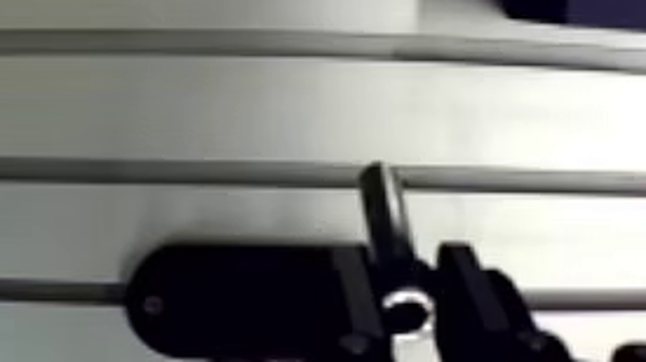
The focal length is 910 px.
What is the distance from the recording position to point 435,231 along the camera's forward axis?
35.5cm

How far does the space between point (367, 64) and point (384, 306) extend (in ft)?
0.623

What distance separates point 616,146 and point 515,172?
1.71 inches

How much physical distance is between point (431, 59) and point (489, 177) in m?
0.054

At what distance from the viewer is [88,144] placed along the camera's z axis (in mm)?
338

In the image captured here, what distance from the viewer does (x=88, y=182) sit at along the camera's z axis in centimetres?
34.4

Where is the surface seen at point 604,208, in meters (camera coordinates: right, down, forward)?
(0.116, 0.011, 0.358)

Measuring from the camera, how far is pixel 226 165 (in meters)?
0.350

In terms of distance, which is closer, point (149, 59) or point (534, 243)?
point (149, 59)

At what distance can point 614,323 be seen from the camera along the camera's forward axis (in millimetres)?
371

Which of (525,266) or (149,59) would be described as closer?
(149,59)

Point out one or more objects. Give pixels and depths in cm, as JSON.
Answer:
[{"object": "bolt", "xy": [386, 215], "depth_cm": 19.1}]

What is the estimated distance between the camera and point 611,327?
0.371 metres

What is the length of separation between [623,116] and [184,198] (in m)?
0.178

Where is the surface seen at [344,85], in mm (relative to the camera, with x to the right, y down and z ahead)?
(8, -36, 341)

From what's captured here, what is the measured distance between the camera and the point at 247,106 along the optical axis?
0.340 m

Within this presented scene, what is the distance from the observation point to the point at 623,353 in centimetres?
13.8
